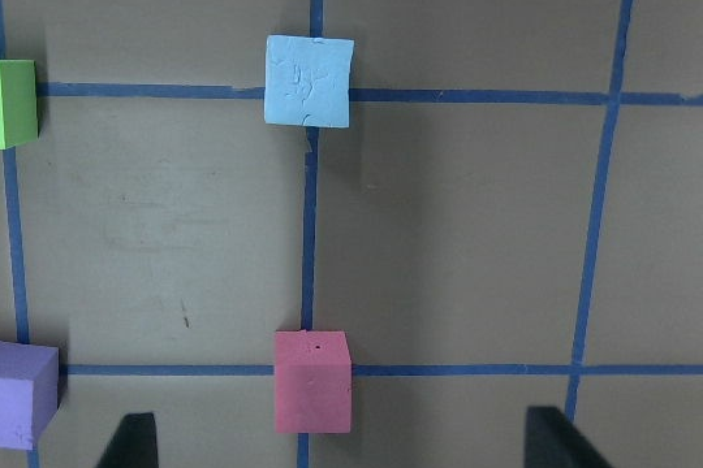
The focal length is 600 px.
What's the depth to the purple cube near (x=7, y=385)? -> approx. 45.6 centimetres
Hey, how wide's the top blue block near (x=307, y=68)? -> approx. 5.6 centimetres
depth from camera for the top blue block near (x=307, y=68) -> approx. 41.2 centimetres
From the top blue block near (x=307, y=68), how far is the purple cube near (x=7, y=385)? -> approx. 32.5 centimetres
